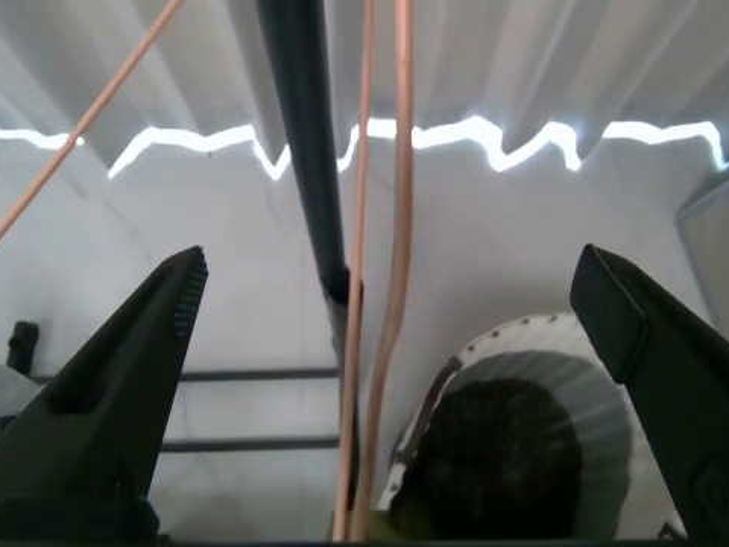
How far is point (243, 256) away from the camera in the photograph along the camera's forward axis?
115.1cm

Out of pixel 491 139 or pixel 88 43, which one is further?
pixel 491 139

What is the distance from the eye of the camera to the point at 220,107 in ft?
3.770

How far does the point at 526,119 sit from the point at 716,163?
1.692 ft

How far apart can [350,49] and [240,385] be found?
0.713 metres

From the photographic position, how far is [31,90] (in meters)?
1.059

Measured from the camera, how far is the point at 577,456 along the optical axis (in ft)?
2.878

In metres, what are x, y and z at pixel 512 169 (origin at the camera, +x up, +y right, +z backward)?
(0.258, 0.365, -1.229)

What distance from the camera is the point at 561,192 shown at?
1.209 m

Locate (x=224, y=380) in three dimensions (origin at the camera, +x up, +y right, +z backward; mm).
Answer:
(-227, -299, -1042)

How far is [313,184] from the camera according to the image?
23.9 centimetres

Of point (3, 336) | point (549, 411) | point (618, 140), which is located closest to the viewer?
point (549, 411)

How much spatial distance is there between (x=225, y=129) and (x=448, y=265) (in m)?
0.639

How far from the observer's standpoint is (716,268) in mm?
1116

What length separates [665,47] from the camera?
98.9 centimetres

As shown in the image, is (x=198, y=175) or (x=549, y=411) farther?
(x=198, y=175)

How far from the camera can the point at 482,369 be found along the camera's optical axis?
827 mm

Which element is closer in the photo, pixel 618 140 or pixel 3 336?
pixel 3 336

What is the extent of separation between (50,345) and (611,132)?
56.03 inches

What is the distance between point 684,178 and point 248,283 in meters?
1.096

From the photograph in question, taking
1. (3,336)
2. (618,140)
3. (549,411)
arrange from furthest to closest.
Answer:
(618,140)
(3,336)
(549,411)

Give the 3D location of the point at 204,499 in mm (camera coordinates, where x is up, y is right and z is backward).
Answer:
(-450, -320, -973)

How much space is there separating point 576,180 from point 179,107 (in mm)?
963
